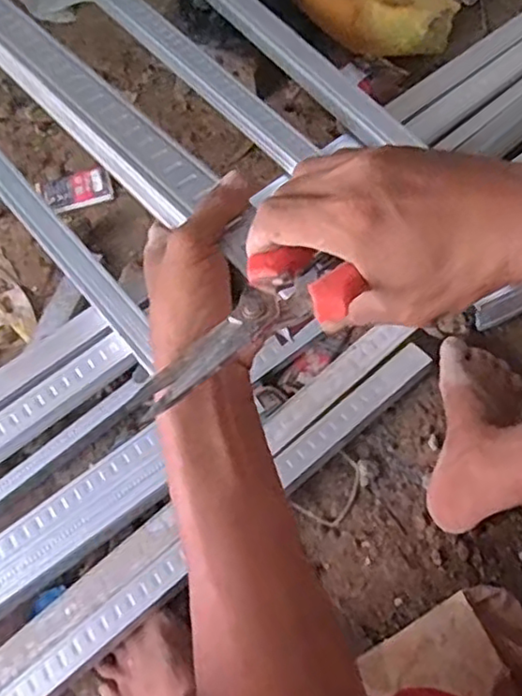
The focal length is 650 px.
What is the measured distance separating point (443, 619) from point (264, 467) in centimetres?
31.6

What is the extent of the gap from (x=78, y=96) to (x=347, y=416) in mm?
439

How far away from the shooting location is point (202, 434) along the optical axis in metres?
0.33

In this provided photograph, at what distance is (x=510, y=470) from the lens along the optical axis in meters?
0.58

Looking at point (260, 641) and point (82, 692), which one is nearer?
point (260, 641)

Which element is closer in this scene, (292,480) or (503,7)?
(292,480)

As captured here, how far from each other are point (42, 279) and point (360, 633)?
58.1 centimetres

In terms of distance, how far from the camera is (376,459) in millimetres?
733

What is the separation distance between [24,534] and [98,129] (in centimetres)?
47.7

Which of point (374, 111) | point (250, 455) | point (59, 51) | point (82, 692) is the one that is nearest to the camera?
point (250, 455)

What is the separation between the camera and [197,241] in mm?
336

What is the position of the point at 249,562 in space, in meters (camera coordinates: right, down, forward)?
(-0.005, 0.100, 0.320)

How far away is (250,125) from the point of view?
2.538 feet

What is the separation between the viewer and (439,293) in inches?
11.02

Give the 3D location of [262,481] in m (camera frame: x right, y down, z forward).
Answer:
(0.001, 0.067, 0.338)

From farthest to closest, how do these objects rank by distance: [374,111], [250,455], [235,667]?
[374,111] > [250,455] > [235,667]

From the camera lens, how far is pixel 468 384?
67.9cm

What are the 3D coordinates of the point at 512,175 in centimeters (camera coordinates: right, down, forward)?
(10.6, -7.3, 26.7)

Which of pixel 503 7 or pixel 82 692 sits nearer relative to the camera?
pixel 82 692

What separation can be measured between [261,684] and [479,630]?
0.31m

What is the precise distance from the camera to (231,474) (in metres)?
0.33

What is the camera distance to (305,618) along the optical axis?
32.0cm

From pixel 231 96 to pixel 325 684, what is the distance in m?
0.67
